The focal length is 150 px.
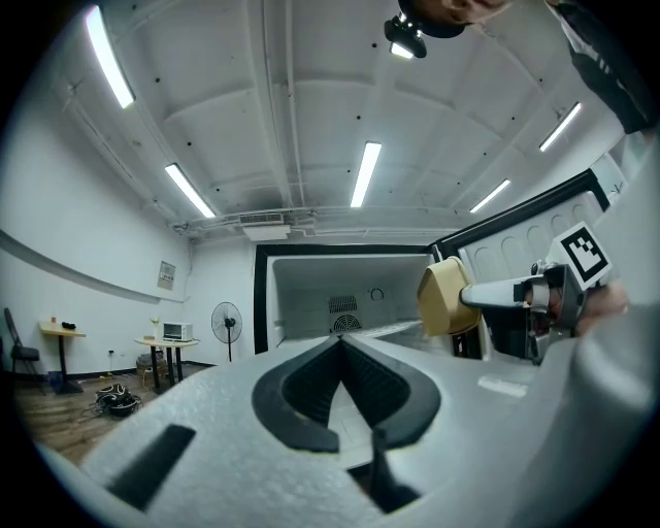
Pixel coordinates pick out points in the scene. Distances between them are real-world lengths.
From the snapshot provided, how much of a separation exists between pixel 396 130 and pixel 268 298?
9.858ft

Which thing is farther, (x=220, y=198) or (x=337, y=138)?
(x=220, y=198)

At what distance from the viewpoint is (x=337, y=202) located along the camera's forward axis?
352.1cm

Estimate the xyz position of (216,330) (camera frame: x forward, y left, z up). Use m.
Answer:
(2.425, 2.235, -1.307)

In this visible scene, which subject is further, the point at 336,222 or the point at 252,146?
the point at 336,222

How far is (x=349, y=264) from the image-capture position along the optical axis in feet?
1.05

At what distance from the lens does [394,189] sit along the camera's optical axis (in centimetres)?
334.7

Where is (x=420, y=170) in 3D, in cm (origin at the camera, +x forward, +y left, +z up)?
(279.4, -186.8, 197.0)

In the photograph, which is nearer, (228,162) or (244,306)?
(228,162)

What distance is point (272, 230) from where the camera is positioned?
9.925ft

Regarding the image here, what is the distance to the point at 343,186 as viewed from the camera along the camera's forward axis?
3073 millimetres

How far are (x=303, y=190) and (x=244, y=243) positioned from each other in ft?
6.12

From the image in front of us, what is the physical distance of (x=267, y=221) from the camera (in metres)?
2.80

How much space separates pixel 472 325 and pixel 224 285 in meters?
3.92

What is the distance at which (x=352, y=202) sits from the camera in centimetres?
242.8

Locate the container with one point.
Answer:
[446,298]

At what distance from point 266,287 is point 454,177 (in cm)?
448.7

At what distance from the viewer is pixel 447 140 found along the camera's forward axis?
2022 mm
